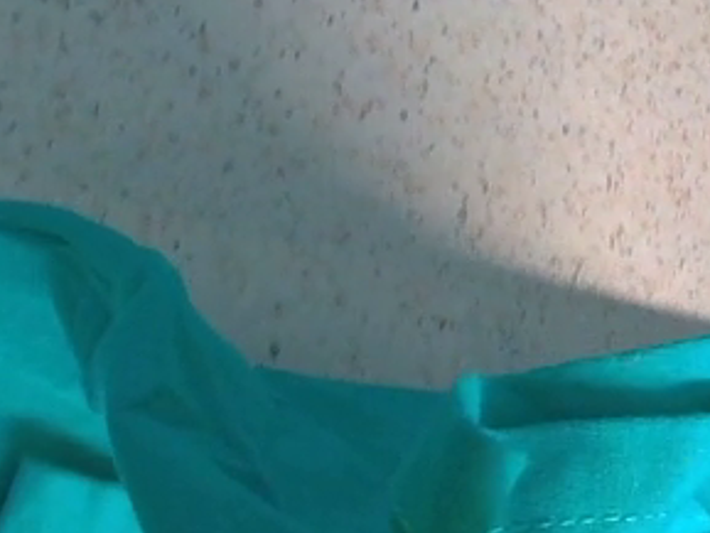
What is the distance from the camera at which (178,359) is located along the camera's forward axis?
0.23 meters

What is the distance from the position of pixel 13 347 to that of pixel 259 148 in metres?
0.09

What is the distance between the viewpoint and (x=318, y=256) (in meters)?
0.29

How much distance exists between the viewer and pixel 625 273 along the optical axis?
1.190ft

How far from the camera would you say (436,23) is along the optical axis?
33.1 centimetres

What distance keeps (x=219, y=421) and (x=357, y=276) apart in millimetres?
81

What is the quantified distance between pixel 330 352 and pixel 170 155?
7.4cm

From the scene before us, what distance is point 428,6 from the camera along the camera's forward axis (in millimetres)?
330

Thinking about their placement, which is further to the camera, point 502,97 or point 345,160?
point 502,97

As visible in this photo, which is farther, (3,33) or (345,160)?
(345,160)

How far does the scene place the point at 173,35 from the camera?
279 millimetres

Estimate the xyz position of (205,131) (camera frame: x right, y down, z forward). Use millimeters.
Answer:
(-43, -39, 280)

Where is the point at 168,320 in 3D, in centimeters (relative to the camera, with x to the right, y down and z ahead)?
(-4.5, 1.3, 23.5)

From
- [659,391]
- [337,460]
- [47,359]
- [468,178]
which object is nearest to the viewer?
[659,391]

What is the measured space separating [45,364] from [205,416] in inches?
1.72

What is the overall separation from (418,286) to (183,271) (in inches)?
3.16

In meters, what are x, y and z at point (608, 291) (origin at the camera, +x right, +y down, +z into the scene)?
(0.096, 0.009, 0.357)

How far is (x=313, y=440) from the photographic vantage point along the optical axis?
0.27 m

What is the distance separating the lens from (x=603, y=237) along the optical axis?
0.36 m

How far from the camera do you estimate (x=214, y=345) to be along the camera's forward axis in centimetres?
25.6

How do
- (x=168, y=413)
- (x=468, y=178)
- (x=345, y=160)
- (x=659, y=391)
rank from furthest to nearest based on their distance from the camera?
(x=468, y=178), (x=345, y=160), (x=168, y=413), (x=659, y=391)

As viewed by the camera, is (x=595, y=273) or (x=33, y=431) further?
(x=595, y=273)

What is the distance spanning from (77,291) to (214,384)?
4.1 cm
